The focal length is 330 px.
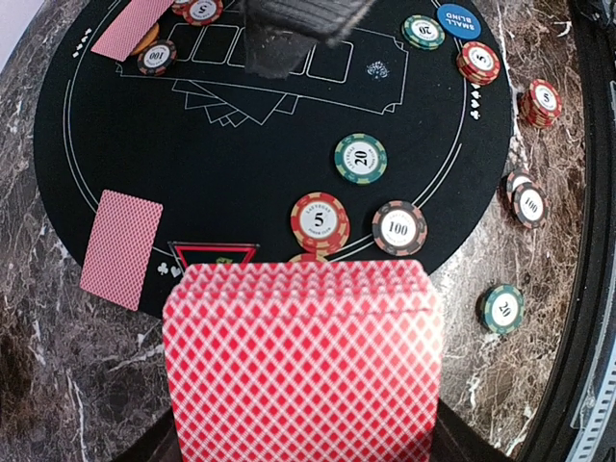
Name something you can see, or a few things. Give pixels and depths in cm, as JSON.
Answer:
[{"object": "green chip", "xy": [360, 160], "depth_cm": 24.0}, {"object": "blue chip", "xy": [459, 17], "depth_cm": 25.9}, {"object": "red chip", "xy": [319, 219], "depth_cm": 23.5}, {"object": "red-backed deck", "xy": [303, 360], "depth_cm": 6.6}, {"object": "dark chip", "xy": [399, 227], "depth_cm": 22.9}, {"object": "red-and-black triangle marker", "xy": [215, 255], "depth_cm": 23.7}]

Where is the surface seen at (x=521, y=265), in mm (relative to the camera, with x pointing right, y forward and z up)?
(188, 236, -28)

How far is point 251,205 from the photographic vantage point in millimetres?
244

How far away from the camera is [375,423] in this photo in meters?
0.066

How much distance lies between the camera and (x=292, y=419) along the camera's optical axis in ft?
0.217

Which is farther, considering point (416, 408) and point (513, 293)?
point (513, 293)

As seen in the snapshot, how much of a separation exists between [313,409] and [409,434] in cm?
2.5

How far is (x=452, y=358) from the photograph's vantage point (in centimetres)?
23.0

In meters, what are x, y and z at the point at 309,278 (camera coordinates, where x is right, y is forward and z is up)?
(0.002, 0.074, -0.010)

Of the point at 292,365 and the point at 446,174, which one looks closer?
the point at 292,365

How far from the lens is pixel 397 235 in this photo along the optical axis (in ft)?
0.751

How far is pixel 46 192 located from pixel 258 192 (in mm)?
212

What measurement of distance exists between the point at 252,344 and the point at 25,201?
33.0cm

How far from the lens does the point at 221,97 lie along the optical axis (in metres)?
0.255

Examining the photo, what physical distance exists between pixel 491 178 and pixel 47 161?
41.0cm

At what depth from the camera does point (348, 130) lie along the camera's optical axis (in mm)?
249

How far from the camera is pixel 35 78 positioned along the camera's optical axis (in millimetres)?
270
